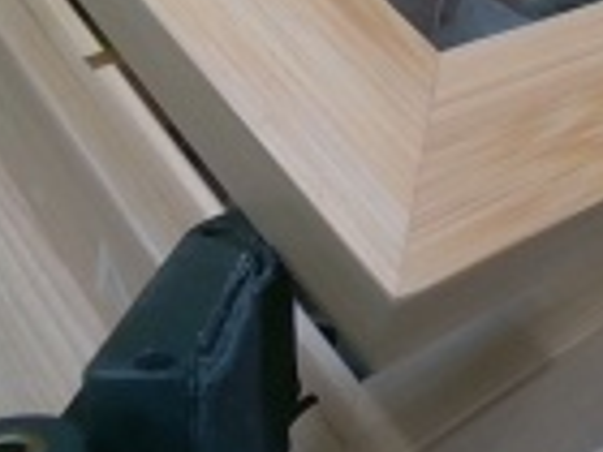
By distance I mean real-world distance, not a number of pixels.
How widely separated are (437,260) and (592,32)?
0.040 m

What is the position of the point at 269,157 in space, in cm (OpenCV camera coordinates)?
(-0.3, -0.6, 8.5)

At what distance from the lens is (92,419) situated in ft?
0.231

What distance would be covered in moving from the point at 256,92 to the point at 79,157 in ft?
0.199

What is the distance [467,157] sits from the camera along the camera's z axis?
86 mm

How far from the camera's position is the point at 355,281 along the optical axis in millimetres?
80

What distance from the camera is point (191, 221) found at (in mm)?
112

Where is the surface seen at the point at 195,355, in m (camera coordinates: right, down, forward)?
(-0.007, 0.009, 0.071)

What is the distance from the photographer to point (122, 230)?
5.29 inches

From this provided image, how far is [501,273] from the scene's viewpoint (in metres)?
0.082

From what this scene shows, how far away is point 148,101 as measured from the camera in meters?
0.141

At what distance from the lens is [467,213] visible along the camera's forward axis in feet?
0.268

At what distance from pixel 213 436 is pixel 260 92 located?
0.111 feet

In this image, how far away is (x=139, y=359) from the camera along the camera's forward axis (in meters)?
0.071

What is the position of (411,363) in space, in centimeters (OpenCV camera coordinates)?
(1.3, 1.5, 10.4)
